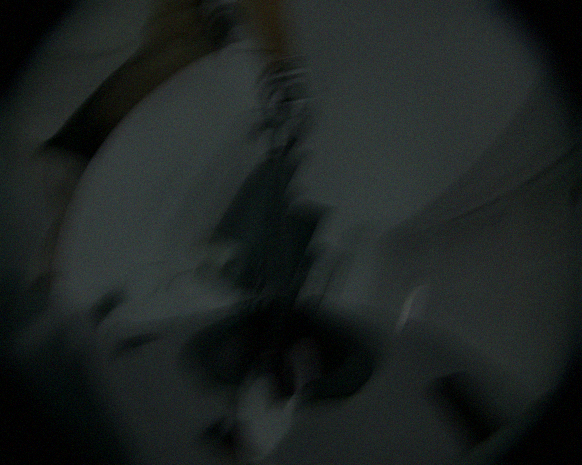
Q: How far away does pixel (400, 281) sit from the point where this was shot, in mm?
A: 2527 mm.
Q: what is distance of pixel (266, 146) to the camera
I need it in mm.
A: 768 mm.
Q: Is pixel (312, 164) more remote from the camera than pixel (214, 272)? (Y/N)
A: Y.
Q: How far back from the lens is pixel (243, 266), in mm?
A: 581 mm.
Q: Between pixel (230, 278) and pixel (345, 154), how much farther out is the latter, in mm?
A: 859 mm.
